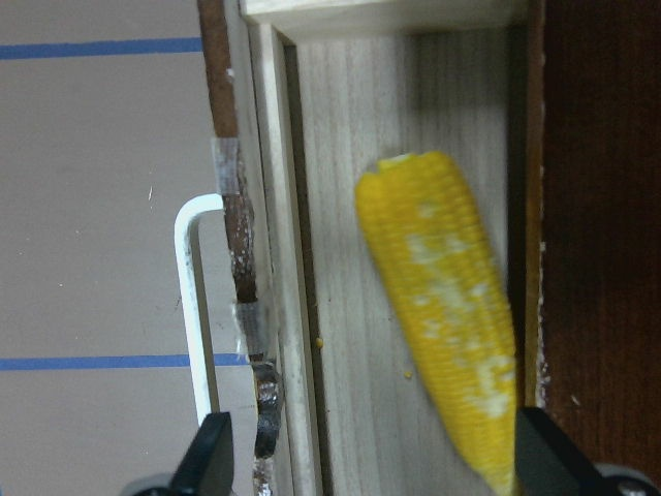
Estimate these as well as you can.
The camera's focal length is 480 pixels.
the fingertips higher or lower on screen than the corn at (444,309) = lower
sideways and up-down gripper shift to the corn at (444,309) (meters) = right by 0.035, then up by 0.026
